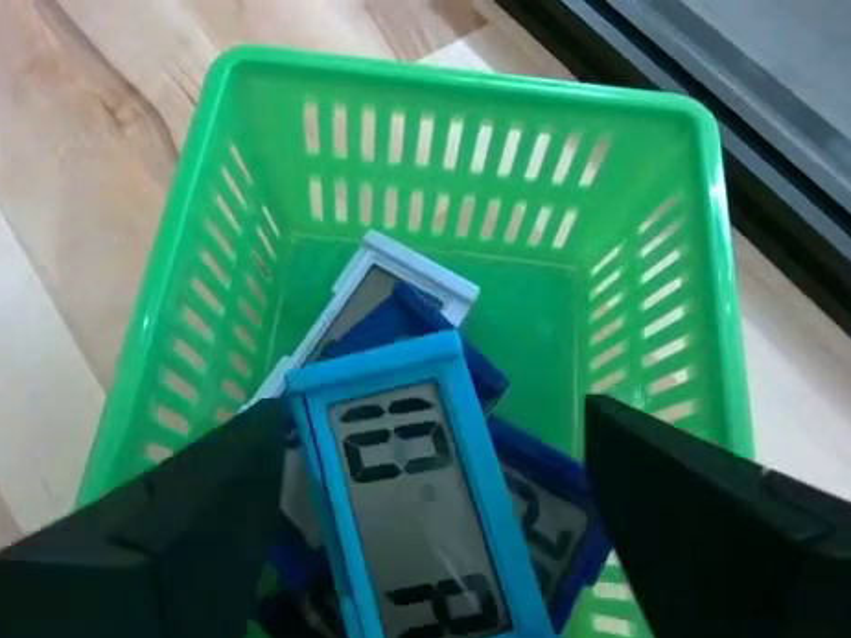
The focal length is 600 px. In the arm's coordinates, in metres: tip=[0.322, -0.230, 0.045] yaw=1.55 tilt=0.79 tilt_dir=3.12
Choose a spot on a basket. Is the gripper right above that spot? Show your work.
Basket: at (544, 181)
Where the gripper would land: (431, 482)
Offset right in the picture ≈ 0.028 m
Offset up in the picture ≈ 0.067 m
Picture right, in the arm's axes = (cos(yaw), sin(yaw)) = (cos(1.55), sin(1.55)) = (0.021, 1.000)
Picture up, in the arm's axes = (-sin(yaw), cos(yaw)) = (-1.000, 0.021)
Move = offset right * picture right + offset up * picture up = 0.028 * (0.021, 1.000) + 0.067 * (-1.000, 0.021) = (-0.066, 0.029) m
Goal = tip + move = (0.322, -0.230) + (-0.066, 0.029) = (0.256, -0.201) m
Length of the move = sqrt((-0.066)^2 + 0.029^2) = 0.072 m
Lined up (within 0.02 m)? 0.072 >= 0.02, so no
